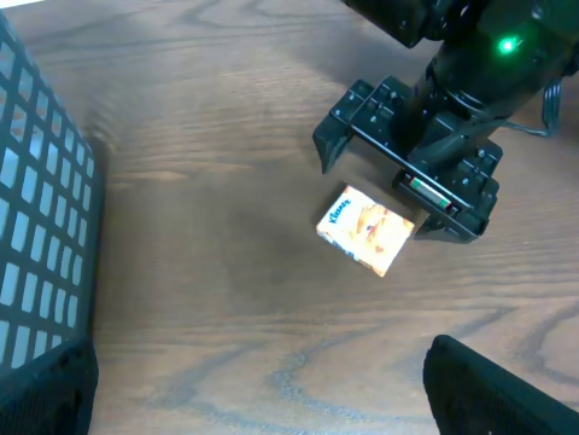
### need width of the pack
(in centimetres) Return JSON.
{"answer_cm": 7.4}

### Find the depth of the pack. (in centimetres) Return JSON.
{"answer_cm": 35.8}

